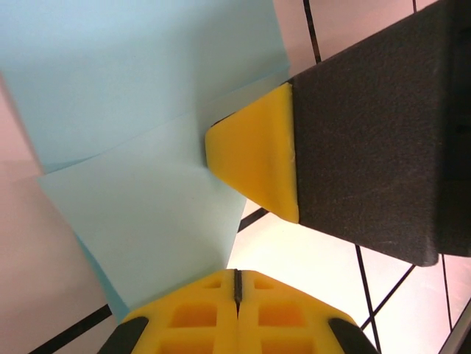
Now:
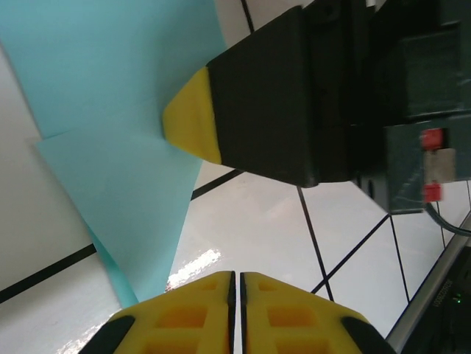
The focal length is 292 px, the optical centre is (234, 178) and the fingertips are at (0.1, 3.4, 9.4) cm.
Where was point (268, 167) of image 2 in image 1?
[368, 234]
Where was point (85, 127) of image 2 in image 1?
[100, 153]
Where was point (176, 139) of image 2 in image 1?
[225, 175]
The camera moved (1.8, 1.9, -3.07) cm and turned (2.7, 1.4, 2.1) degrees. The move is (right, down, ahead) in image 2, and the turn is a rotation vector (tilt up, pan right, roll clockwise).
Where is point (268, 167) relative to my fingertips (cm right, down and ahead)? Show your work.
Same point in image 1: (368, 234)
Lens distortion: small
With the camera's turn undone = (368, 234) rotated by (-2.7, -1.4, -2.1) degrees = (363, 243)
Disparity in x = 363 - 268 = 95 px
Pixels from centre = 363 - 234 = 129 px
Depth = (focal length * move right - pixels from centre * move ahead) / disparity = (292 * 1.8 - 129 * (-3.07)) / 95 = (525.6 - (-396.03)) / 95 = 921.63 / 95 = 9.7 cm
Right of the camera = (x - centre x) * depth / focal length = (268 - 234) * 9.7 / 292 = 1.1 cm
Down from the camera = (y - centre y) * depth / focal length = (167 - 178) * 9.7 / 292 = -0.4 cm
From the fingertips = (right, down, depth) - fingertips = (1.1, -0.4, 9.7) - (0.1, 3.4, 9.4) = (1.0, -3.8, 0.3) cm
Would the fingertips close on that exact spot? no
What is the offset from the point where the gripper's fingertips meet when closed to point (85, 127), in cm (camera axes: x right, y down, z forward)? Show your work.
Same point in image 1: (100, 153)
Lens distortion: small
With the camera's turn undone = (100, 153) rotated by (-2.7, -1.4, -2.1) degrees = (91, 172)
Disparity in y = 172 - 127 = 45 px
Pixels from centre = 172 - 178 = -6 px
Depth = (focal length * move down - pixels from centre * move ahead) / disparity = (292 * 1.9 - (-6) * (-3.07)) / 45 = (554.8 - 18.42) / 45 = 536.38 / 45 = 11.9 cm
Right of the camera = (x - centre x) * depth / focal length = (85 - 234) * 11.9 / 292 = -6.1 cm
Down from the camera = (y - centre y) * depth / focal length = (127 - 178) * 11.9 / 292 = -2.1 cm
From the fingertips = (right, down, depth) - fingertips = (-6.1, -2.1, 11.9) - (0.1, 3.4, 9.4) = (-6.2, -5.5, 2.5) cm
Would the fingertips close on that exact spot? no
